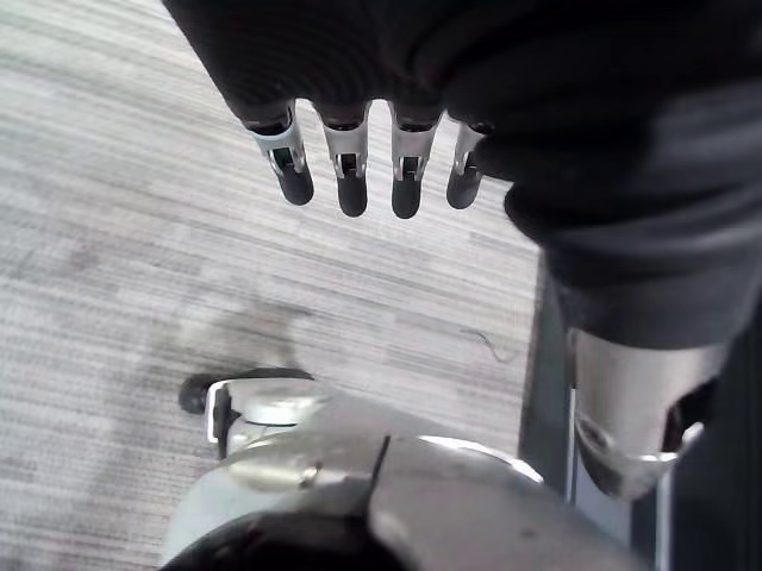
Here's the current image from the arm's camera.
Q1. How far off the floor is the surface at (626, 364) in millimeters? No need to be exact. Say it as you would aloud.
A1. Five hundred fifty-four millimetres

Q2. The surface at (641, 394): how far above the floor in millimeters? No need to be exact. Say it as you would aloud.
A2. Five hundred fifty-one millimetres

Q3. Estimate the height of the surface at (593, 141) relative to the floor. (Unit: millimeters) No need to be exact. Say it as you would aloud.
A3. Five hundred seventy-six millimetres

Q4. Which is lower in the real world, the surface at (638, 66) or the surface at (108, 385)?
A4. The surface at (108, 385)

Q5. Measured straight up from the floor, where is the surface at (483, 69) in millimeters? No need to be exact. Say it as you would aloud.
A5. Five hundred seventy-three millimetres

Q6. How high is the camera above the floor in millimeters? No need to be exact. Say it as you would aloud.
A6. Six hundred nineteen millimetres

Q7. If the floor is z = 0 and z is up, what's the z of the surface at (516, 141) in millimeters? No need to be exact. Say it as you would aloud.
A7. Five hundred sixty-five millimetres

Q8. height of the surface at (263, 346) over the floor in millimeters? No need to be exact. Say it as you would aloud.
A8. Zero millimetres

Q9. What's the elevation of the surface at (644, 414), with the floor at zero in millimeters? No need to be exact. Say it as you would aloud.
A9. Five hundred forty-eight millimetres

